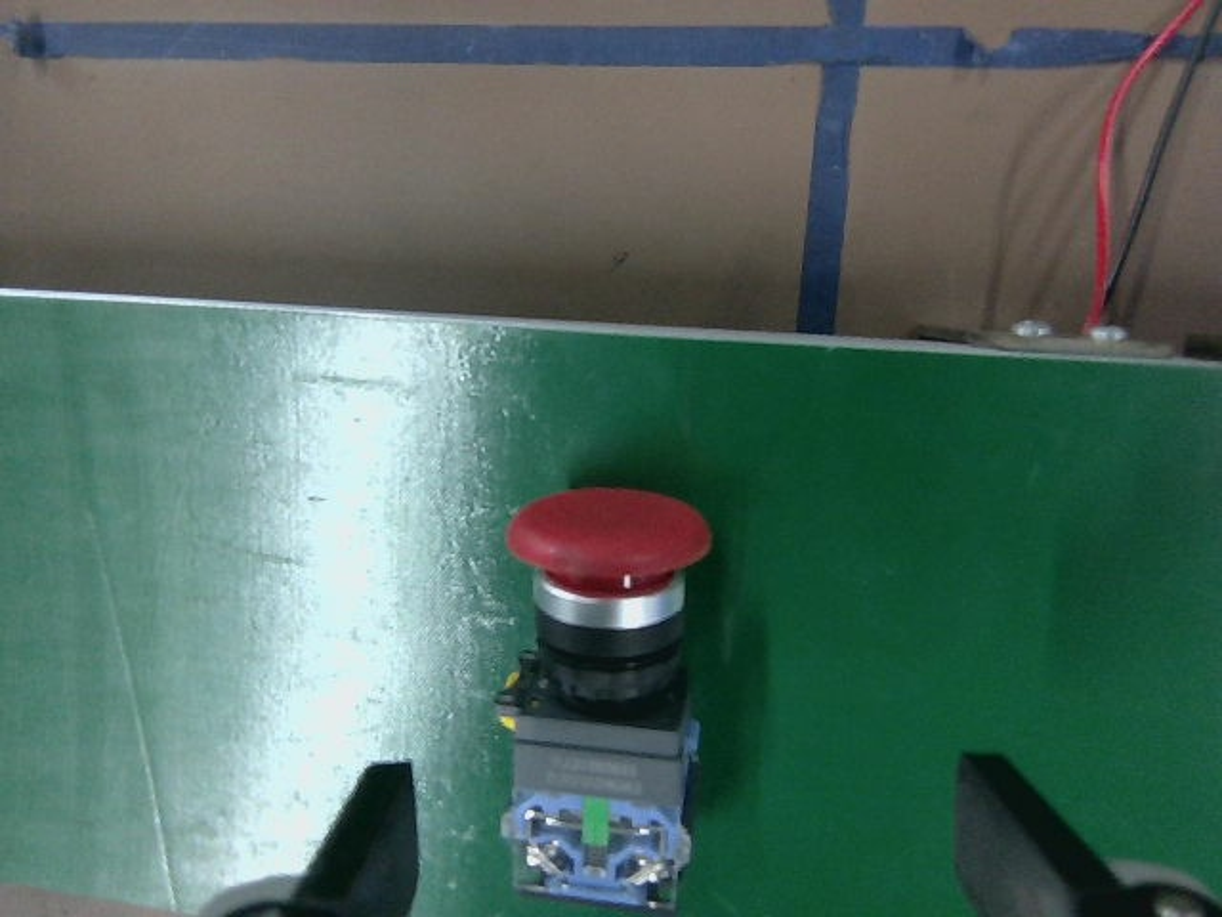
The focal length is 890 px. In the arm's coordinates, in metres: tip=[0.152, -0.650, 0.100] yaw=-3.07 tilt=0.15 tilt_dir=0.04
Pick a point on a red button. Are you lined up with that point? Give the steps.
Red button: at (600, 539)
Where the gripper would land: (682, 763)
Error right in the image ≈ -0.015 m
Error up in the image ≈ 0.042 m
Image right, in the arm's axes = (cos(yaw), sin(yaw)) = (cos(-3.07), sin(-3.07)) = (-0.997, -0.072)
Image up, in the arm's axes = (-sin(yaw), cos(yaw)) = (0.072, -0.997)
Move = error right * image right + error up * image up = -0.015 * (-0.997, -0.072) + 0.042 * (0.072, -0.997) = (0.018, -0.041) m
Goal = tip + move = (0.152, -0.650) + (0.018, -0.041) = (0.170, -0.691) m
Distance to move = sqrt(0.018^2 + (-0.041)^2) = 0.045 m
Lined up (within 0.02 m)? 0.045 >= 0.02, so no
